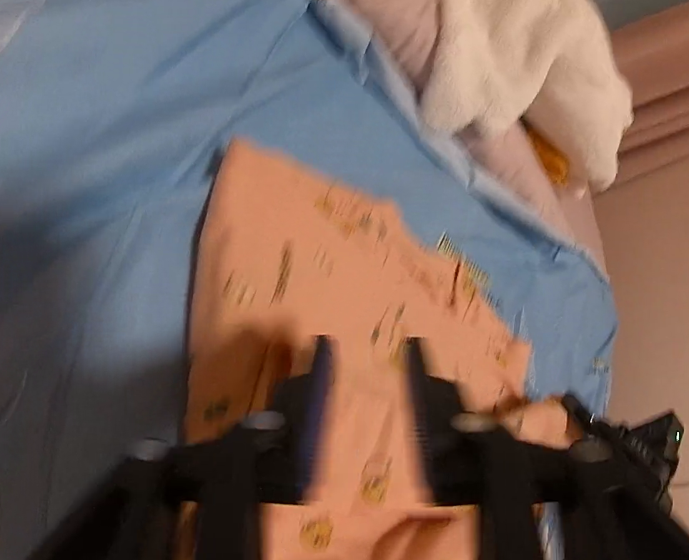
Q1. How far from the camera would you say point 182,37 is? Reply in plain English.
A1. Its depth is about 164 mm.

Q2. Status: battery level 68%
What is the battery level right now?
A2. 68%

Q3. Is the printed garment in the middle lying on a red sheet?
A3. No, the sheet is blue.

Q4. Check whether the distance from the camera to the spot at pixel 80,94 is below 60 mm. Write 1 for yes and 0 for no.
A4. 0

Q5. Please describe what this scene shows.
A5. A peach-orange garment with small printed designs is spread out on blue fabric, with a fluffy white item near the top right. The dark fingers of a gripper reach in from the bottom, and another black device is partly visible at the right edge.

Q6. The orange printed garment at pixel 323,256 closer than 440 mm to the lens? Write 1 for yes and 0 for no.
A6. 1

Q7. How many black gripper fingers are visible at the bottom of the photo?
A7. Two fingers

